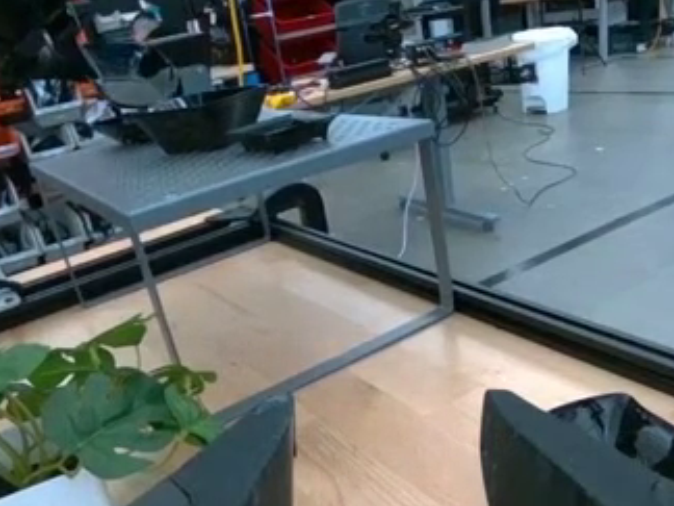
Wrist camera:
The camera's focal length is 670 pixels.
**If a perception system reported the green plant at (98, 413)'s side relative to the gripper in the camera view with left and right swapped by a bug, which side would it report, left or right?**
right

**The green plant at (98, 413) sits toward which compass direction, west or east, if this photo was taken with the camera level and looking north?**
west

